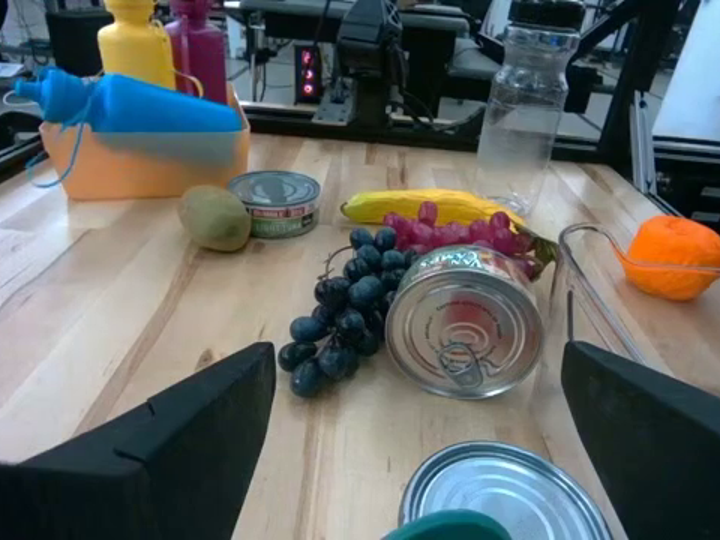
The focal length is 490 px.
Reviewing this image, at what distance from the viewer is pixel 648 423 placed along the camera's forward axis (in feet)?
0.25

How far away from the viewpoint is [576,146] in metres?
0.73

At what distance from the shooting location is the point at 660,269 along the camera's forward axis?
0.38m

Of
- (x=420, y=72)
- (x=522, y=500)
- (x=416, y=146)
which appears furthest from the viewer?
(x=420, y=72)

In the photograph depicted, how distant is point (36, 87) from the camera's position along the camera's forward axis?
42.4 centimetres

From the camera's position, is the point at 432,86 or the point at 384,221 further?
the point at 432,86

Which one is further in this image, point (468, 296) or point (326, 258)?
point (326, 258)

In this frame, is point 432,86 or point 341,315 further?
point 432,86

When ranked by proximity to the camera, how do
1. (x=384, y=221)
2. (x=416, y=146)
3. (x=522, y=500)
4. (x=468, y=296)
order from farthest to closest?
(x=416, y=146)
(x=384, y=221)
(x=468, y=296)
(x=522, y=500)

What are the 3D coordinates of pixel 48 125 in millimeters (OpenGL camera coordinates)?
(-282, 131, -448)

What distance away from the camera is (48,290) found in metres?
0.35

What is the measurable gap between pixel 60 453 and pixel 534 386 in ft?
0.92

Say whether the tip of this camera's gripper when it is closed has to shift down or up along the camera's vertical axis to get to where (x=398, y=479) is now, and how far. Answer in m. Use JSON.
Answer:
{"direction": "down", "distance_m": 0.081}

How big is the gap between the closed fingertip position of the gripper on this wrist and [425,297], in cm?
15.0

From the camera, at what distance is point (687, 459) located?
2.70 inches

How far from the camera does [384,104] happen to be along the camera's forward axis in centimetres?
68.9

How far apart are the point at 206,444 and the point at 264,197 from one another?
0.37 meters

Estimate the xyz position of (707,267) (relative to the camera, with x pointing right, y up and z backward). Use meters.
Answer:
(0.270, 0.002, -0.366)

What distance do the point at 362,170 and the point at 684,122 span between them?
3.08 meters

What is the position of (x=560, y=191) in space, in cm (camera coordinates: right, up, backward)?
(25.4, 10.0, -60.7)

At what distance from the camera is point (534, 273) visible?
36.4 centimetres

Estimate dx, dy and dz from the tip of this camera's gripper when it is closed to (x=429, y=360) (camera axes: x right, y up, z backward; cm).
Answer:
(2.5, -3.1, -16.5)

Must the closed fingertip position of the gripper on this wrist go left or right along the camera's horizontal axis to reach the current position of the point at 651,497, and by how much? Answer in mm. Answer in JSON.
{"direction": "right", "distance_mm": 34}

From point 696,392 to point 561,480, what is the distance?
0.477 ft

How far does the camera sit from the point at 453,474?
0.20m

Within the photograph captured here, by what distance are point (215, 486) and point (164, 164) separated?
0.45 m
